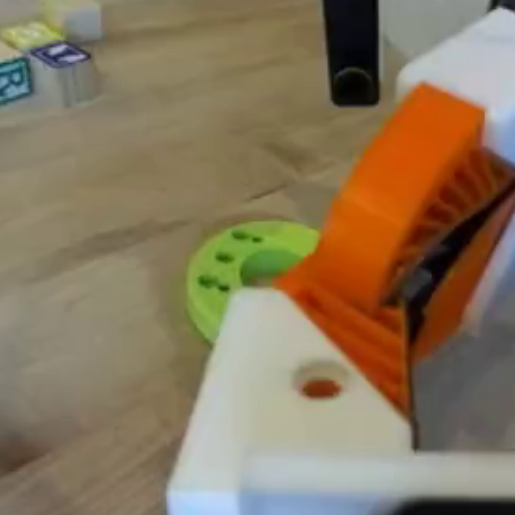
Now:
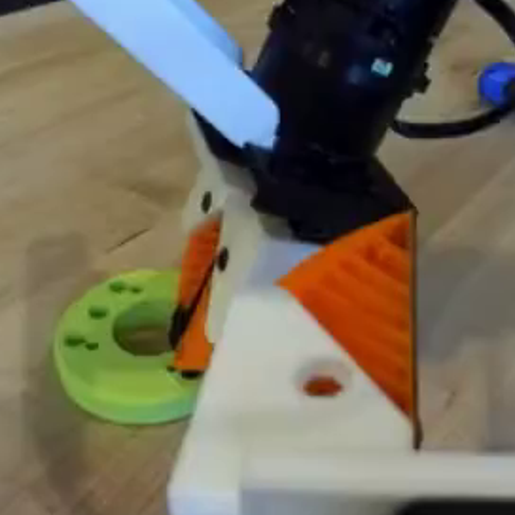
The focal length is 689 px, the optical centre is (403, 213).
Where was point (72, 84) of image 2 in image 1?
[229, 45]
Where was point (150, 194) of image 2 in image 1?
[287, 156]
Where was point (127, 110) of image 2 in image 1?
[275, 77]
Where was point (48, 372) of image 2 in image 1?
[178, 301]
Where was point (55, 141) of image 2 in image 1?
[208, 94]
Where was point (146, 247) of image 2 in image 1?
[277, 204]
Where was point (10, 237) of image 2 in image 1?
[160, 174]
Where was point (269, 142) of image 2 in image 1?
hidden
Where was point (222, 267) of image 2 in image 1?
hidden
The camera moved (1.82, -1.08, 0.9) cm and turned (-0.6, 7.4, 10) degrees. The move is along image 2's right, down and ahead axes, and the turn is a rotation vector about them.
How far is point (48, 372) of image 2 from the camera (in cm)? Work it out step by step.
Same point in image 1: (178, 301)
Lens distortion: small
Corrected for the turn = (178, 301) rotated by (0.6, -7.4, -10) degrees = (95, 346)
Parallax in x = 95 − 48 = 47 px
Pixels from centre = 95 − 403 = -308 px
Depth = (focal length × move right − pixels from centre × move ahead) / parallax = (689 × 1.82 − (-308) × 0.9) / 47 = (1253.98 − (-277.2)) / 47 = 1531.18 / 47 = 32.6 cm
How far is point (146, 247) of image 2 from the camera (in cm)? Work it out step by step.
Same point in image 1: (277, 204)
Lens distortion: small
Corrected for the turn = (277, 204) rotated by (0.6, -7.4, -10) degrees = (182, 227)
Parallax in x = 182 − 146 = 36 px
Pixels from centre = 182 − 403 = -221 px
Depth = (focal length × move right − pixels from centre × move ahead) / parallax = (689 × 1.82 − (-221) × 0.9) / 36 = (1253.98 − (-198.9)) / 36 = 1452.88 / 36 = 40.4 cm
